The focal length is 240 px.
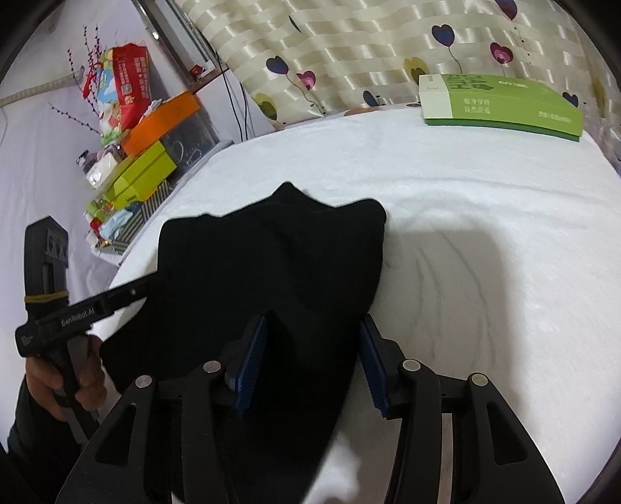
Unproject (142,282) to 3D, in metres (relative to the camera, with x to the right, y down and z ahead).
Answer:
(-0.144, 0.020, 0.171)

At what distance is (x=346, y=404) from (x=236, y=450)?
2.44 inches

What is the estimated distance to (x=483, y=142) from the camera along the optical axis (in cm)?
17.5

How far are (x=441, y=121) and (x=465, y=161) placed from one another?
0.089 m

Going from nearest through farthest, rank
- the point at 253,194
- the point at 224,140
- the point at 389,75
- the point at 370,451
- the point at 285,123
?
the point at 370,451 < the point at 253,194 < the point at 389,75 < the point at 285,123 < the point at 224,140

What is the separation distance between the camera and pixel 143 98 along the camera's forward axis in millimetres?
447

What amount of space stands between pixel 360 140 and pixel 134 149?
25.95 inches

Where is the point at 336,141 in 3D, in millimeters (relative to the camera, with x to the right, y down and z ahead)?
(36, -151, 278)

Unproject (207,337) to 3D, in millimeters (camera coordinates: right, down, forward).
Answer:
(-70, 53, 149)

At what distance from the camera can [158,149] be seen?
480 millimetres

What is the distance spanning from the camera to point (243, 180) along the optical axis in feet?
1.017

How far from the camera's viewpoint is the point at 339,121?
328 mm

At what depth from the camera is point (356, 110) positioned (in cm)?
35.3

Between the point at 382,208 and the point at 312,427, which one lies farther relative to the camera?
the point at 382,208

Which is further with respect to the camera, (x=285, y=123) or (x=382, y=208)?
(x=285, y=123)

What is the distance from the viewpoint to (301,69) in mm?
361

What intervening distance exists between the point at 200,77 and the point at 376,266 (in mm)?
752

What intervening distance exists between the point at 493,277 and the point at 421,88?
0.247 metres

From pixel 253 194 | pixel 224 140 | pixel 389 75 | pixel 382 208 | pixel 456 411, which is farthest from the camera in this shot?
pixel 224 140

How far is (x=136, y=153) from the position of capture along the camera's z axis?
1.713ft

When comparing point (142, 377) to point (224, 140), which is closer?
point (142, 377)

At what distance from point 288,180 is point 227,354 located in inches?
8.41

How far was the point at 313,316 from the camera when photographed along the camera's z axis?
11.8 cm
